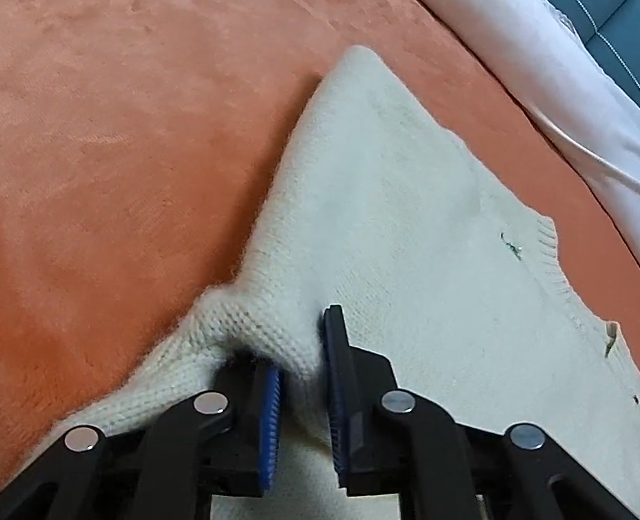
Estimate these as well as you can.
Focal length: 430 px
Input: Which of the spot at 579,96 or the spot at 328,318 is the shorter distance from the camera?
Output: The spot at 328,318.
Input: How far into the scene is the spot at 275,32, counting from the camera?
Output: Around 0.211 m.
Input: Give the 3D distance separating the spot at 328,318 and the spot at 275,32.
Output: Around 0.176 m.
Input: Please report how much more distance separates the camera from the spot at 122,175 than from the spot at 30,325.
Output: Around 0.033 m.
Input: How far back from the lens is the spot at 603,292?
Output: Around 0.424 m.
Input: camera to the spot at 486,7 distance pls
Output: Around 0.590 m.
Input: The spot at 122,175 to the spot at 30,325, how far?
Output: Around 0.052 m.
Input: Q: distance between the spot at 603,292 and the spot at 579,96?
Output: Around 0.439 m.
